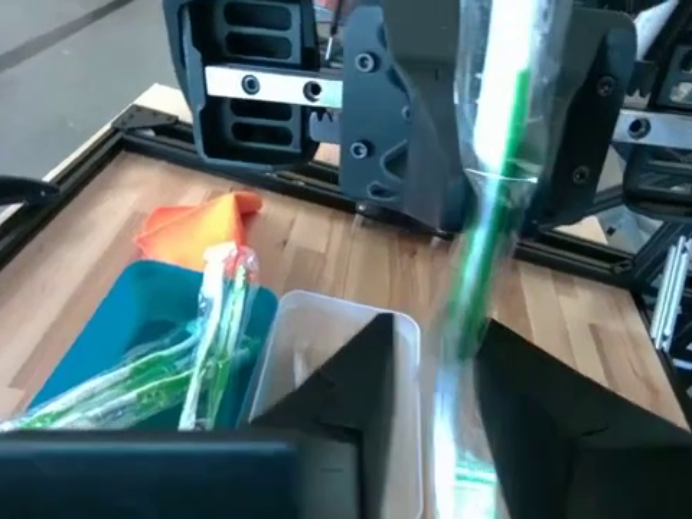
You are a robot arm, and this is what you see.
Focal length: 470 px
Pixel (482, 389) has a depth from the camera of 0.098 metres.
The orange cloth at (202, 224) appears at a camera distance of 0.464 metres.
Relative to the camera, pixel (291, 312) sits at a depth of 0.425 metres.
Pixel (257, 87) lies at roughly 0.153 metres from the camera.
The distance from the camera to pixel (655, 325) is 0.582 metres.
